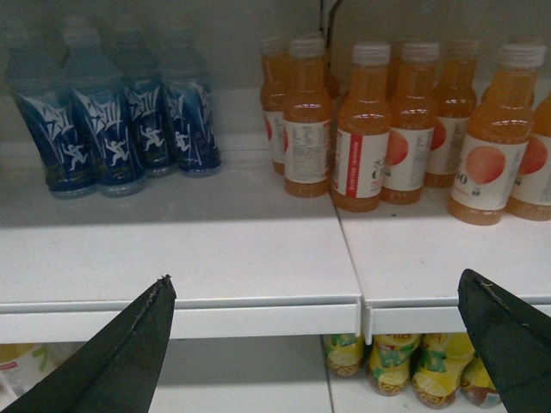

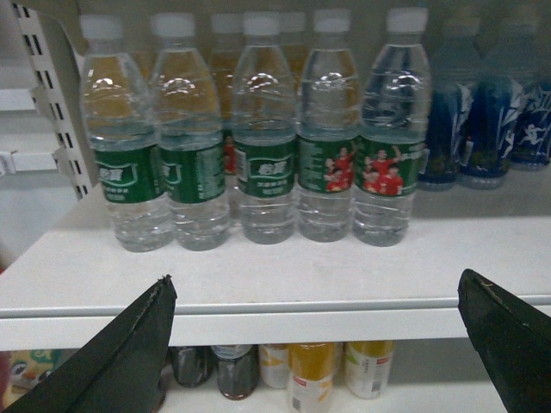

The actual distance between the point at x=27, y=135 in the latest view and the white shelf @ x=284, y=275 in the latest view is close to 515 millimetres.
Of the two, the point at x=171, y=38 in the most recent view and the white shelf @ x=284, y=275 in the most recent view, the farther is the white shelf @ x=284, y=275 in the most recent view.
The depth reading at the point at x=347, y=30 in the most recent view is 300 millimetres.
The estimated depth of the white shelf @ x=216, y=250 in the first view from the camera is 377 millimetres.
